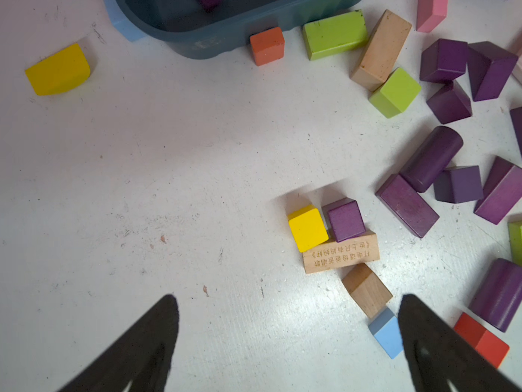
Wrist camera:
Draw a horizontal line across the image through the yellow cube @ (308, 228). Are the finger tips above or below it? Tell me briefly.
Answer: The finger tips appear below the yellow cube @ (308, 228) in the image.
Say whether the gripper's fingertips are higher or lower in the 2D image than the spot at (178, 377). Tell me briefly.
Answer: The gripper's fingertips are higher in the 2D image.
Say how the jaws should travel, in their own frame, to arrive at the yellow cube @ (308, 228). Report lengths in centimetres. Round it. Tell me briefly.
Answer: You'd move 2 cm right, 6 cm down and 12 cm forward.
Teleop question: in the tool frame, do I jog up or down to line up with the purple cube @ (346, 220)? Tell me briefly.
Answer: Go down.
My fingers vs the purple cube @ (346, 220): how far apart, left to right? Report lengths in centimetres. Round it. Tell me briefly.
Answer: 5 cm right, roughly.
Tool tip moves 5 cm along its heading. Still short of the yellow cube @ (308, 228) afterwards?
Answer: yep
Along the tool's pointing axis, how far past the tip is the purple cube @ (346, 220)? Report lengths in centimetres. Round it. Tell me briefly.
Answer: It's 12 cm.
